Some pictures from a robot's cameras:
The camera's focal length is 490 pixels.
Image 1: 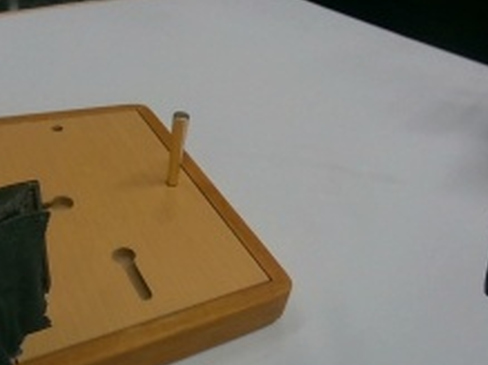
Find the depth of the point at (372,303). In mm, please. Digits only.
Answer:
238
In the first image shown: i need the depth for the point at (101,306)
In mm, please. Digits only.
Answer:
179
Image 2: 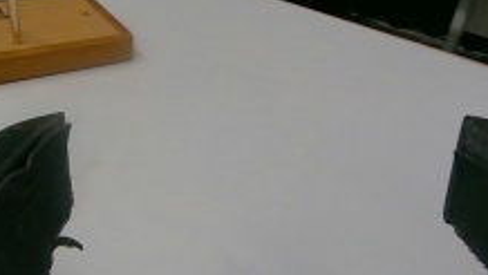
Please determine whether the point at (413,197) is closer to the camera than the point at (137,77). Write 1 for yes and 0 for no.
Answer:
1
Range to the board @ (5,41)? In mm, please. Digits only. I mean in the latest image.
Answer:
346
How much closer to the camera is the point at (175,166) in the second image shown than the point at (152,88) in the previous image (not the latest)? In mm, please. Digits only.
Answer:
97
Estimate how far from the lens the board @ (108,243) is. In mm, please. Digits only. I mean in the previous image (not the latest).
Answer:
206
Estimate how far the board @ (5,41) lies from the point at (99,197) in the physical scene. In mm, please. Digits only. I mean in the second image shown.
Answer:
170
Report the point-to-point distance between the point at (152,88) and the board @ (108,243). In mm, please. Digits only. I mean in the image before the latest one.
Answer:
205
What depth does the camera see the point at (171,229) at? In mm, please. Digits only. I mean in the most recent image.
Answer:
245
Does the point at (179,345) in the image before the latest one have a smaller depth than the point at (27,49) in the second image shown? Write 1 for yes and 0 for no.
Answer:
1
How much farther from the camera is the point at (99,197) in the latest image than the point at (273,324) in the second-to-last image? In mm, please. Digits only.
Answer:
40
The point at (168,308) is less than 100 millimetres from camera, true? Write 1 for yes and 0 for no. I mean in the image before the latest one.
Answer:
0
